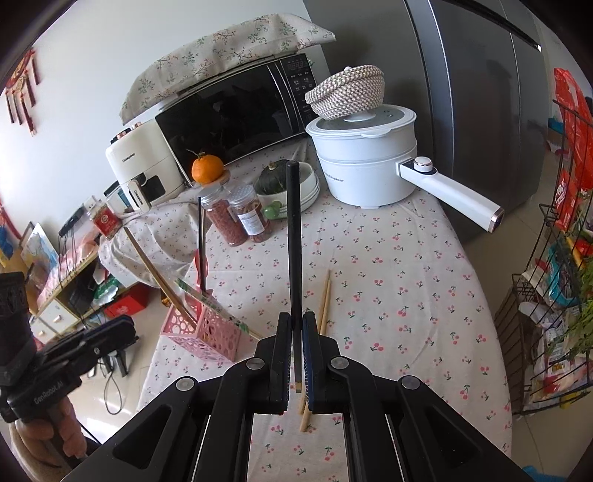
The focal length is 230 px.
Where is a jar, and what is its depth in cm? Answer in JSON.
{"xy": [244, 200], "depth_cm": 42.2}
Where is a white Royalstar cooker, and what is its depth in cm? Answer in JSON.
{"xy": [371, 166], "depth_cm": 37.4}
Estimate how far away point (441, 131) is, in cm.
39.0
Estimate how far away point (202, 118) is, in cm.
48.4
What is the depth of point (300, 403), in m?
0.251
